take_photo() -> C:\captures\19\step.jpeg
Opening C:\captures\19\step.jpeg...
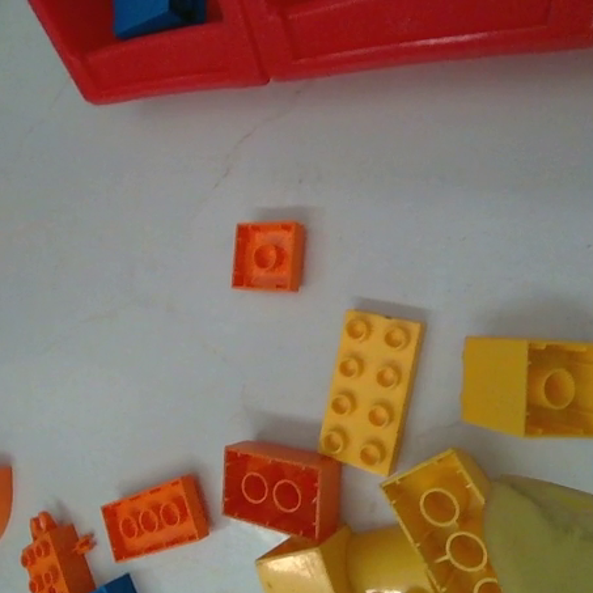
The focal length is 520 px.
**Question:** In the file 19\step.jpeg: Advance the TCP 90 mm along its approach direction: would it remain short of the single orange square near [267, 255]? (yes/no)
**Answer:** yes

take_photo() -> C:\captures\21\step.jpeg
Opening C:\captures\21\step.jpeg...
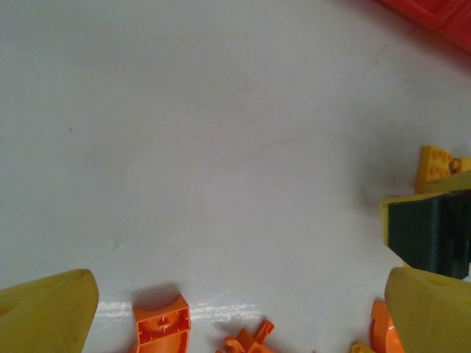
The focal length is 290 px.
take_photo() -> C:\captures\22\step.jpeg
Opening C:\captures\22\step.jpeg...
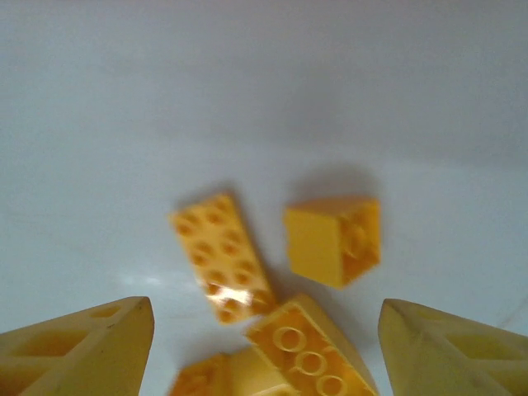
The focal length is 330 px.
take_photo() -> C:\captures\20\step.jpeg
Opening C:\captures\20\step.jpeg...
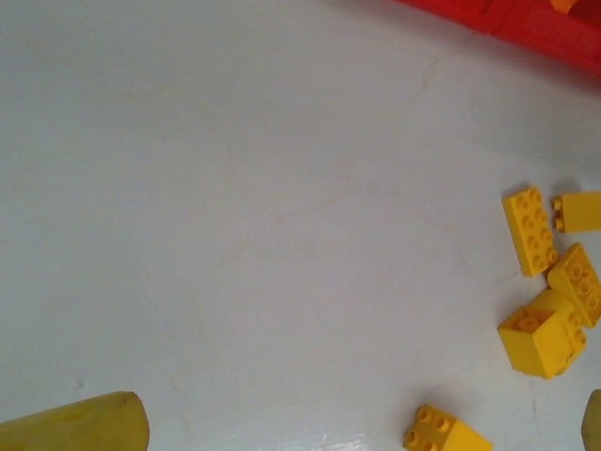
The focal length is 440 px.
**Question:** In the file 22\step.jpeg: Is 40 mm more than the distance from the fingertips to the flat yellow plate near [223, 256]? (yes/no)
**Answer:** no

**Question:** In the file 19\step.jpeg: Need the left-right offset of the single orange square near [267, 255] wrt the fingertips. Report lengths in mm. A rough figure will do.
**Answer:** right: 18 mm

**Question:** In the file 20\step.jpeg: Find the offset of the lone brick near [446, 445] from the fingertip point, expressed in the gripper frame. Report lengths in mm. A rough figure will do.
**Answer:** right: 51 mm, down: 143 mm, forward: 113 mm

